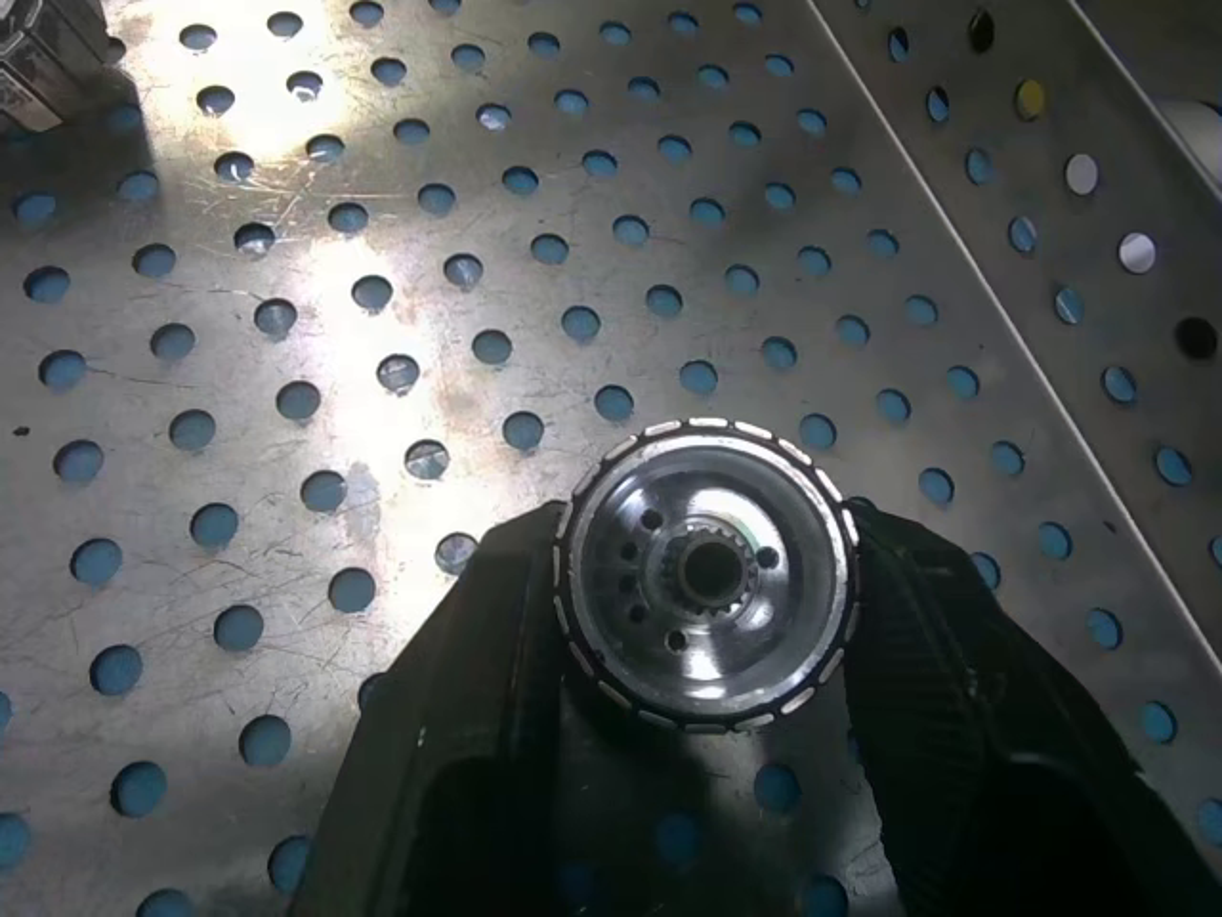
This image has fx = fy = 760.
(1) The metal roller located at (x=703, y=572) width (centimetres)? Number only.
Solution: 3.6
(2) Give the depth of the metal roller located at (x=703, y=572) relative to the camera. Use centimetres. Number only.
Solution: 9.4
